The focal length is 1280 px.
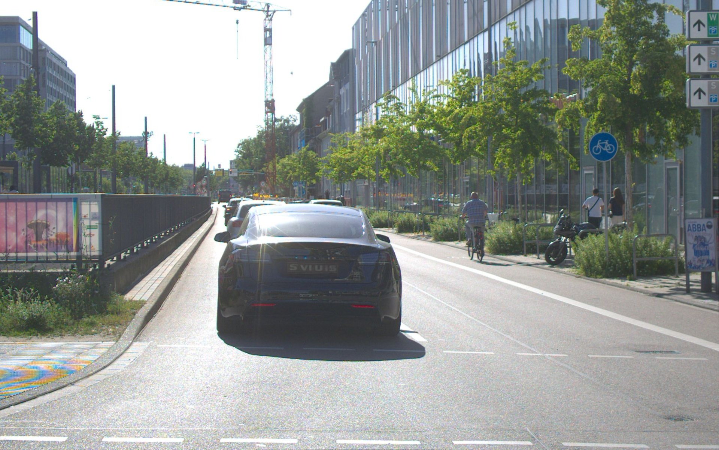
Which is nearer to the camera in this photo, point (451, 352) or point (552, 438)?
point (552, 438)

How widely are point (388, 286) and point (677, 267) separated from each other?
1459 centimetres

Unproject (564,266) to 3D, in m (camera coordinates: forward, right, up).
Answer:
(30.35, 4.91, -1.07)

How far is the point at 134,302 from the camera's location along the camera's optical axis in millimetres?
16002

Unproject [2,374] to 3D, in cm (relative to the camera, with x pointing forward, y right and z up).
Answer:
(1044, -289, -124)

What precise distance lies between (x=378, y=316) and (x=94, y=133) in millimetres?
63630

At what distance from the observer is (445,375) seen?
11153 millimetres

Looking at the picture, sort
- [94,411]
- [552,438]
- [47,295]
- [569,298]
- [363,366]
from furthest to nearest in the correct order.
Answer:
[569,298], [47,295], [363,366], [94,411], [552,438]

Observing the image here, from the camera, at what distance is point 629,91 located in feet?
84.5

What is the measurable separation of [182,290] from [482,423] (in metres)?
12.2

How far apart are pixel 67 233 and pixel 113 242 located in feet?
1.99

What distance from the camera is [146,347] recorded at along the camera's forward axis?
498 inches

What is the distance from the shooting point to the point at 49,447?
761 centimetres

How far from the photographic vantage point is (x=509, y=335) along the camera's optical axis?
48.7 feet

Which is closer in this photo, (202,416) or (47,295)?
(202,416)

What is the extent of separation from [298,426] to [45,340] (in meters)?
5.99

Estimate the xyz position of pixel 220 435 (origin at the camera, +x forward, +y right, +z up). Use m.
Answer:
(8.25, -0.88, -1.37)

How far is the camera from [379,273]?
12.7m

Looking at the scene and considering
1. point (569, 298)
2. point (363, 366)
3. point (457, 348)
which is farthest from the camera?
point (569, 298)

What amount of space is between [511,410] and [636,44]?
60.0ft

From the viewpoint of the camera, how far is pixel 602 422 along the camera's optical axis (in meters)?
8.92

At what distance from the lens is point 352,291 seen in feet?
41.7

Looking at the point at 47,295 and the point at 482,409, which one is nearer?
the point at 482,409
